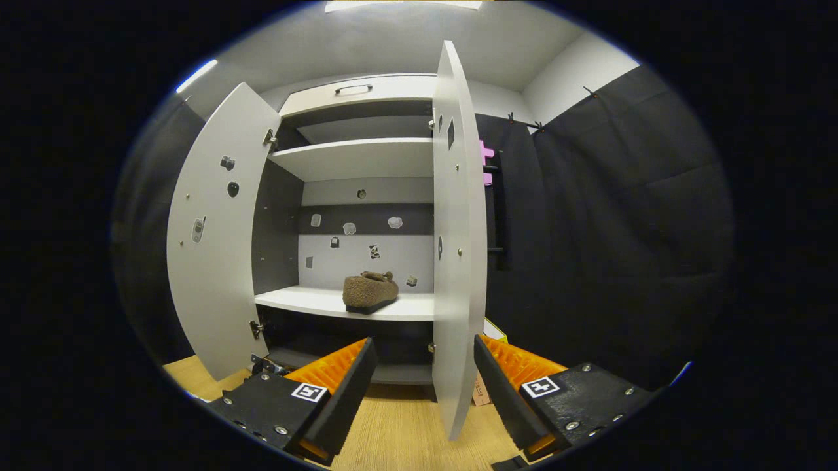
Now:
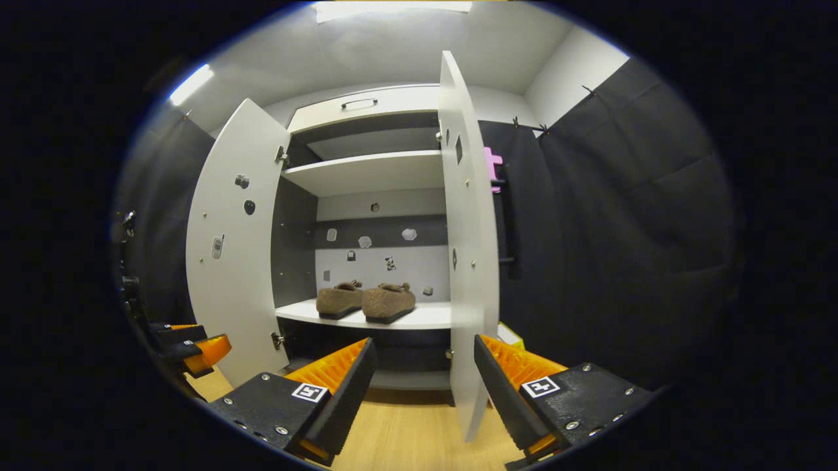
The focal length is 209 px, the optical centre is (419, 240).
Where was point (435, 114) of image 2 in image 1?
[429, 102]
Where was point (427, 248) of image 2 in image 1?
[412, 237]
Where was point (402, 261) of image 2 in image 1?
[386, 249]
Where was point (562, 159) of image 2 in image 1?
[556, 156]
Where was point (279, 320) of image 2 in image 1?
[258, 308]
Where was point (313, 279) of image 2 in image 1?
[295, 265]
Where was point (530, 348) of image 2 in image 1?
[517, 345]
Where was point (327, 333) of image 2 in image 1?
[307, 323]
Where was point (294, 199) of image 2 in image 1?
[280, 183]
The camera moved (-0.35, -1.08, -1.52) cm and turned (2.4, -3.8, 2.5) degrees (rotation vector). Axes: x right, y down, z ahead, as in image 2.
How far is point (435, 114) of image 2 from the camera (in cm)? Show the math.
In image 1: (429, 102)
Lens distortion: too large to triangulate
Depth by eye: about 45.8 cm
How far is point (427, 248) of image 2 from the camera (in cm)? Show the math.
In image 1: (412, 237)
Lens distortion: small
Without the rotation = (412, 237) rotated by (-2.4, 3.8, -2.5) degrees = (426, 246)
Shift in y = 246 - 248 = -2 px, too small to triangulate
Depth by eye: about 69.6 cm
